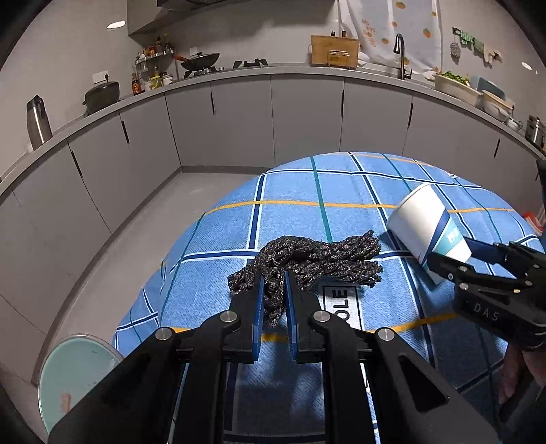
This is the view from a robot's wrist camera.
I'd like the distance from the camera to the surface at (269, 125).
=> 1238 millimeters
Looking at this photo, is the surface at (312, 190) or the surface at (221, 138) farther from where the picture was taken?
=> the surface at (221, 138)
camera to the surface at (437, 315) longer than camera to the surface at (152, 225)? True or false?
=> false
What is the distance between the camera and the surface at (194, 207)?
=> 1298 millimeters
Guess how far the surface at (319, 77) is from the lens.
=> 958 millimeters
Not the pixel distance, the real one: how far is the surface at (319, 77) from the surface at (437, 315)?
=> 1232 millimeters
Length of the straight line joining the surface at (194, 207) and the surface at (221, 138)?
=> 523 millimeters
